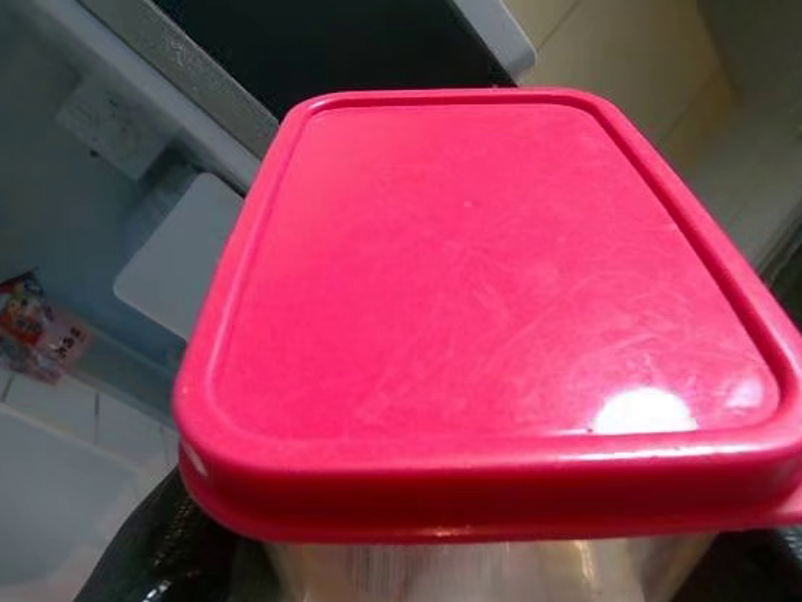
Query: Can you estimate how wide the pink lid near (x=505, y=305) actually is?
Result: Approximately 5.9 centimeters.
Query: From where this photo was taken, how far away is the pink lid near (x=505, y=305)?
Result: Approximately 6.1 centimeters.
